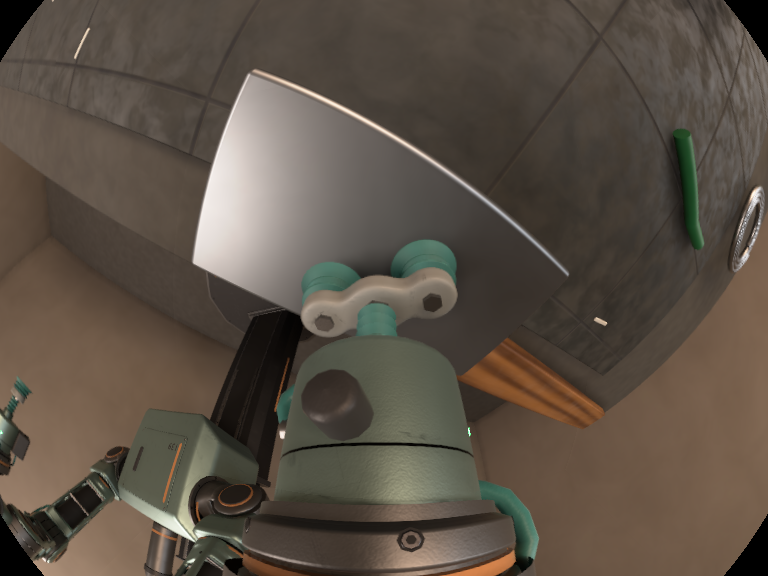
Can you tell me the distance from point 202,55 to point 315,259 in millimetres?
261

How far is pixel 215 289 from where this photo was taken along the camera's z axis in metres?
0.963

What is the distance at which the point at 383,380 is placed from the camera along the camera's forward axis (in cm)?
5.7

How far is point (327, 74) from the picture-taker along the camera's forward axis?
7.15 inches

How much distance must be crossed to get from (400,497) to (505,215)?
0.391 feet

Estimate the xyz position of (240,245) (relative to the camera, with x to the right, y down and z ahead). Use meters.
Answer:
(-0.072, -0.021, 0.120)

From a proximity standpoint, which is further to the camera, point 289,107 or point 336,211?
point 336,211

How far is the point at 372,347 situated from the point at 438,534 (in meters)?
0.045

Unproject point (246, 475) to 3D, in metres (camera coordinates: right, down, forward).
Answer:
(-0.298, 0.406, 0.428)

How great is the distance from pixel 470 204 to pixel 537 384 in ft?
1.512

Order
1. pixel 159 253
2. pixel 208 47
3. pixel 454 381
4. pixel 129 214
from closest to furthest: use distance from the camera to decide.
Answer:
pixel 454 381 → pixel 208 47 → pixel 129 214 → pixel 159 253

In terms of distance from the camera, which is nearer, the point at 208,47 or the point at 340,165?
the point at 340,165

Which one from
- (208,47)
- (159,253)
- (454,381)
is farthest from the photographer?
(159,253)

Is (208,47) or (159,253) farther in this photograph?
(159,253)

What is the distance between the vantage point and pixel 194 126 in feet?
0.635

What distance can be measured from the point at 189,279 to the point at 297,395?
5.186 feet

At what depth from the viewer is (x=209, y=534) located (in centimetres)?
20.3

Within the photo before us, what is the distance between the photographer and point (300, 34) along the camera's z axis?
0.154m

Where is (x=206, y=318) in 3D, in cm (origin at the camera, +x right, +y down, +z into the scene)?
(-109.5, 18.8, 140.0)

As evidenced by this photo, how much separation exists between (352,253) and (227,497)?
1.485 feet

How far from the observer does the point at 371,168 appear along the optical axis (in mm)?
102

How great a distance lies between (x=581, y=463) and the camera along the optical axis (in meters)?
1.173

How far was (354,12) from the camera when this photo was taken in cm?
14.5
